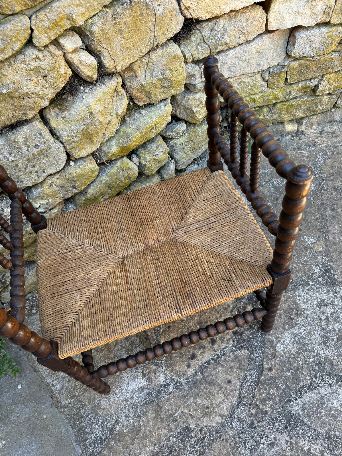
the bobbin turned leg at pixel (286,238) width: 3.7 cm
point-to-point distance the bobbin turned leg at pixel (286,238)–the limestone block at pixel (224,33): 78.8 cm
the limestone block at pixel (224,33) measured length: 29.0 cm
